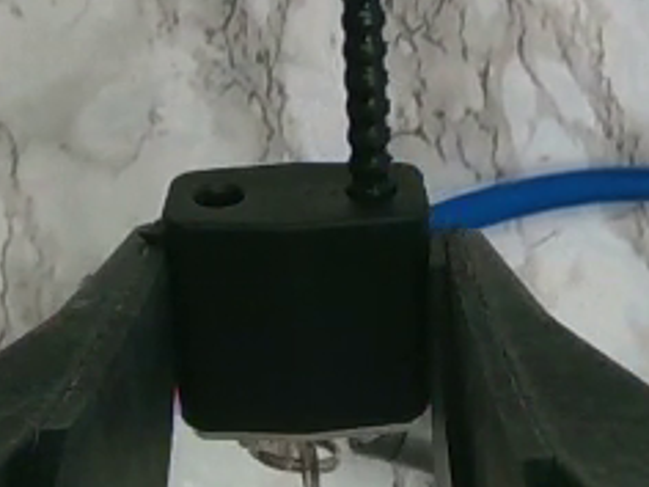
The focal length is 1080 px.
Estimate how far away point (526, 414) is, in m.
0.084
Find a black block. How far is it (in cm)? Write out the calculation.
Pixel: (298, 279)
Opposite edges: (295, 166), (295, 433)
Size in pixels = 433 - 166 = 267 px
Physical size ≈ 3.6 cm
Distance from the camera = focal length * physical size / size in pixels = 1080 * 3.6 / 267 = 14.6 cm
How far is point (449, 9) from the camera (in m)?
0.345
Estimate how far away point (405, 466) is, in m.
0.337
